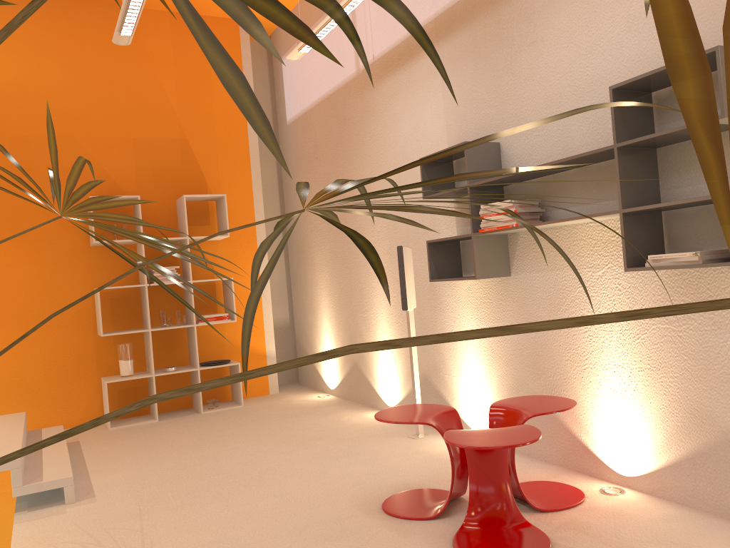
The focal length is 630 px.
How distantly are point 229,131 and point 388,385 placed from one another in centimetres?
308

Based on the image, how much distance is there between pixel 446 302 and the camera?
4315mm

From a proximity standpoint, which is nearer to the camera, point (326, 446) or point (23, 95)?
point (326, 446)

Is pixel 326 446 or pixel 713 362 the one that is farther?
pixel 326 446

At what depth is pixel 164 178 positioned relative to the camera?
6067 millimetres

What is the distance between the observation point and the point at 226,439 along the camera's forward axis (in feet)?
15.4

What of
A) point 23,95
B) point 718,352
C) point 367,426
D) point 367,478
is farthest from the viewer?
point 23,95

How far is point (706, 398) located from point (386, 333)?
9.03 ft

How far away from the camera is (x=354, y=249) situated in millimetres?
5495

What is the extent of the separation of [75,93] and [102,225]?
4808 mm

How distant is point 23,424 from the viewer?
173 inches

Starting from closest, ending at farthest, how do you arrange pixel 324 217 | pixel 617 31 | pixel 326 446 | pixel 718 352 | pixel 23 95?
pixel 324 217
pixel 718 352
pixel 617 31
pixel 326 446
pixel 23 95

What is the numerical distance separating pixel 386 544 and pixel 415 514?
310 millimetres

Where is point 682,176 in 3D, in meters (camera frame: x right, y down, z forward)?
(1.35, -0.41, 2.69)

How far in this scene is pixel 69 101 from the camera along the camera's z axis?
571cm

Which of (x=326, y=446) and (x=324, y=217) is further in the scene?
(x=326, y=446)

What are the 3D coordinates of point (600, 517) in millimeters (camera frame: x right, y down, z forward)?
(1023, 1057, 2746)

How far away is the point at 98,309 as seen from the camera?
17.7 feet

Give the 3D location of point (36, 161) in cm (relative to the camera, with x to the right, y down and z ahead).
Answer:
(-289, -99, 557)

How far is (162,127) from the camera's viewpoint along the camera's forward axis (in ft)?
19.9

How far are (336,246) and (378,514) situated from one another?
10.4 feet

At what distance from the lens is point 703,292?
2643 millimetres

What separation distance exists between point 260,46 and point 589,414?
18.2ft
